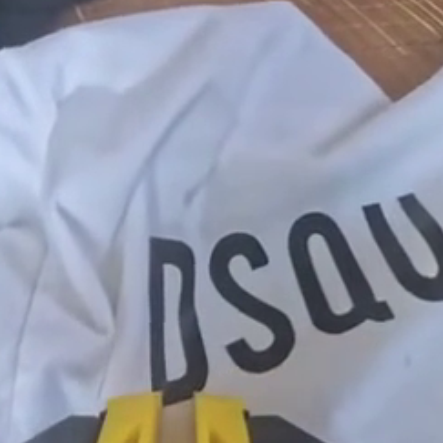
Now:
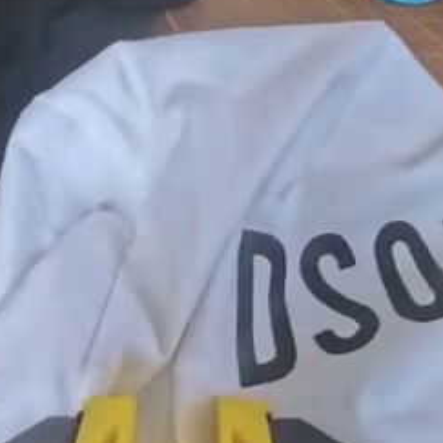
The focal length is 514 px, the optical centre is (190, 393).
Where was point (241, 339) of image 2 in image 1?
[153, 356]
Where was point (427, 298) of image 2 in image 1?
[345, 300]
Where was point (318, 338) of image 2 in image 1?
[230, 349]
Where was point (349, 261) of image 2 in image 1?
[261, 261]
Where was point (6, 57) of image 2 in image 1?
out of view
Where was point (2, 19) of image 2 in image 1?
out of view
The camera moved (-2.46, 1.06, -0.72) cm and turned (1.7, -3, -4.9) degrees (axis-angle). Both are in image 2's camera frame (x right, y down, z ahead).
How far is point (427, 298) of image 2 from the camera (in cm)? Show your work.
In image 1: (345, 300)
Lens distortion: too large to triangulate
Estimated depth ≈ 18.1 cm
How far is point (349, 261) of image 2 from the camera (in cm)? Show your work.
In image 1: (261, 261)
Lens distortion: too large to triangulate
Estimated depth ≈ 19.0 cm
